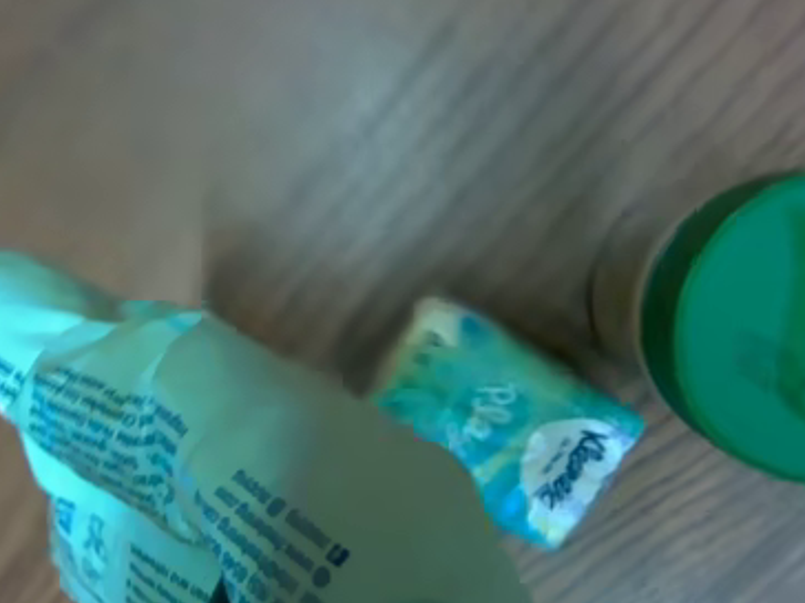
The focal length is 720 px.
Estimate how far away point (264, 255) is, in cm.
24.6
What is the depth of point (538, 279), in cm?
23.5
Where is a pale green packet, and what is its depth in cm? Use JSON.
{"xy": [222, 473], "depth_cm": 8.0}
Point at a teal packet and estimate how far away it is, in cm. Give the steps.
Position in the image: (536, 434)
Edge pixels: (390, 356), (600, 491)
Size in the image = sqrt((600 - 390)^2 + (491 - 356)^2) = 250 px
Actual size: about 7.5 cm
Distance = focal length * actual size / size in the image = 720 * 7.5 / 250 = 21.6 cm
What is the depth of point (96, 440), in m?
0.099
